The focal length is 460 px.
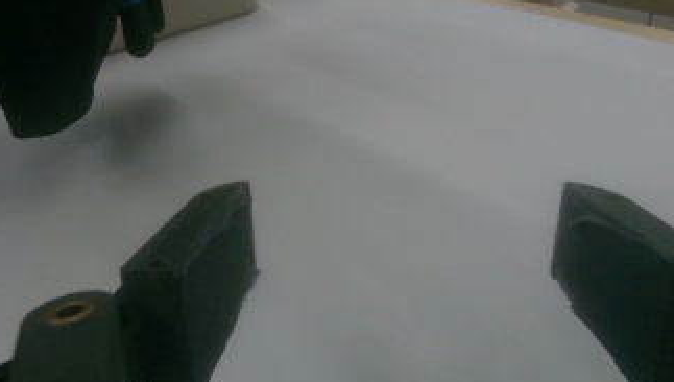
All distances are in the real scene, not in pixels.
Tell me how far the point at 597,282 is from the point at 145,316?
0.232 ft

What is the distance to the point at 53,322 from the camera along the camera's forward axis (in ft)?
0.214

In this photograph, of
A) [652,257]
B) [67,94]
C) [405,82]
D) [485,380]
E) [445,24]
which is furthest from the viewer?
[445,24]

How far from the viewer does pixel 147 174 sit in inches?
10.04

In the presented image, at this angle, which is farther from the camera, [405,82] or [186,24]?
[186,24]

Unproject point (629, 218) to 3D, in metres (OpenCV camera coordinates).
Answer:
(0.045, 0.004, 0.066)

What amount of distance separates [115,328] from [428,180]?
7.42 inches

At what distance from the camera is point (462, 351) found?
15.7 cm

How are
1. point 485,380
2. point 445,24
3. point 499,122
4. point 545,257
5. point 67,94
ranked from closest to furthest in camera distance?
point 485,380 → point 545,257 → point 67,94 → point 499,122 → point 445,24

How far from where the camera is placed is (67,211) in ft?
0.767

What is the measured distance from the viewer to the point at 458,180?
232 mm

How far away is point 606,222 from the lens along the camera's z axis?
0.068m

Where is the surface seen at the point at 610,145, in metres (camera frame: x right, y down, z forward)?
(0.155, -0.026, 0.246)

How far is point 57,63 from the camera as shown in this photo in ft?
0.674

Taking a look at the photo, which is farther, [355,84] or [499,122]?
[355,84]

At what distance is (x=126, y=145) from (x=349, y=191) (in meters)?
0.144

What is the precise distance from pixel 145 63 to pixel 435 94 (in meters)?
0.238

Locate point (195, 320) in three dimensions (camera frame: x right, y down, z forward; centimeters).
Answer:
(-2.2, 2.0, 7.3)

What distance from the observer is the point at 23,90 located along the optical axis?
0.669 ft

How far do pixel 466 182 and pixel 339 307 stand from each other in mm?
98

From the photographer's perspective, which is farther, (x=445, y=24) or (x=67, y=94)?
(x=445, y=24)

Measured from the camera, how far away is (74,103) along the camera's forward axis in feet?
0.716

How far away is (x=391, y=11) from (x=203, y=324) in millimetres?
434
